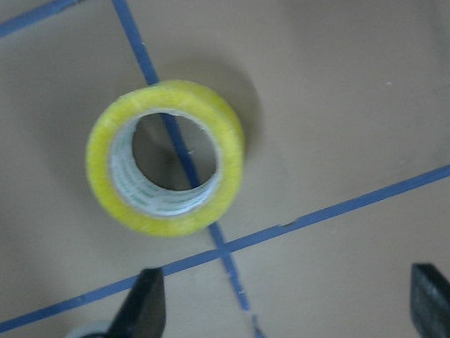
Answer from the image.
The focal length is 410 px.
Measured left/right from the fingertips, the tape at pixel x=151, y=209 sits 9.0cm to the left.
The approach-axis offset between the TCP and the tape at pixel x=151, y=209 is 14.3cm.
